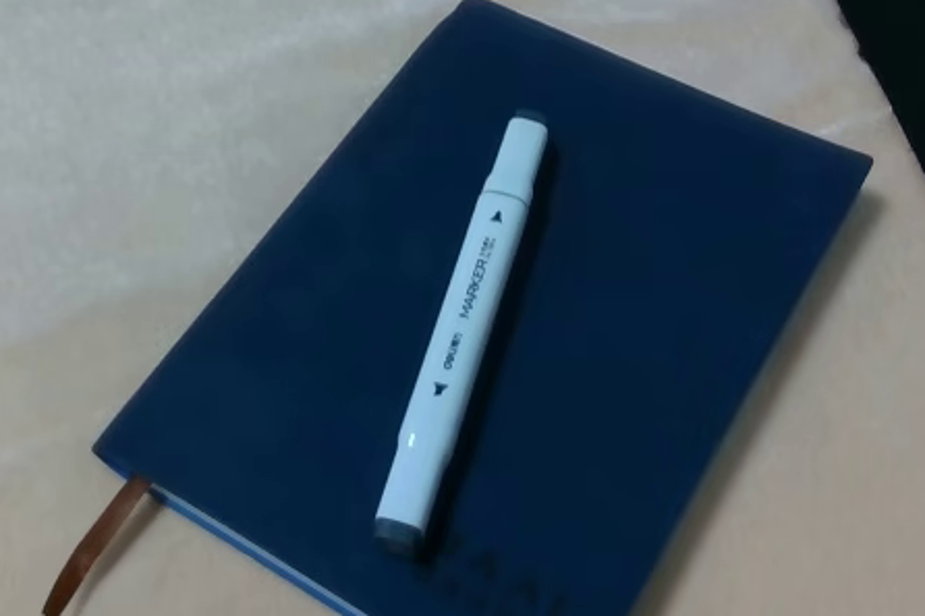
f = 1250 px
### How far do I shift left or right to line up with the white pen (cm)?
right by 0.8cm

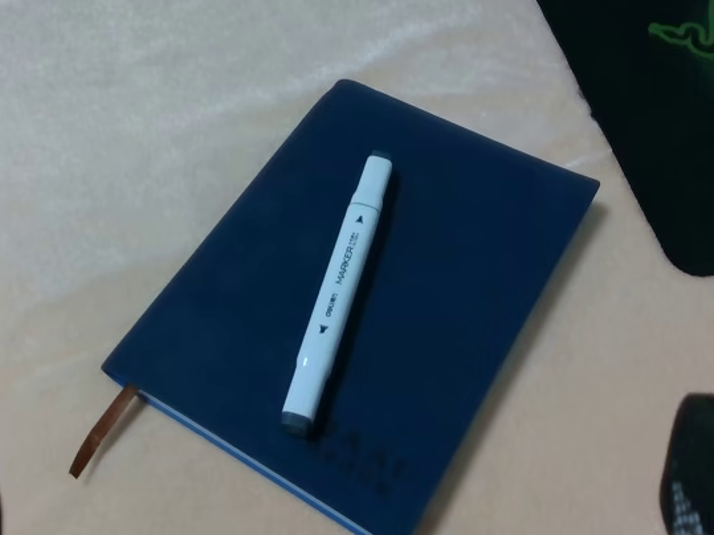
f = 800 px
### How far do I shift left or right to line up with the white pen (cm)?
right by 1.4cm

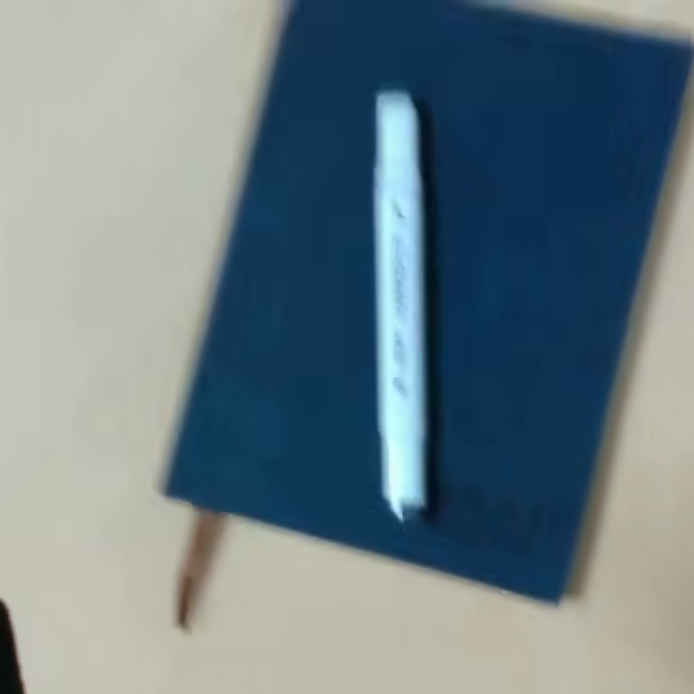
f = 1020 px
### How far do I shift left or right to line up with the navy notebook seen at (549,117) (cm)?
right by 5.0cm

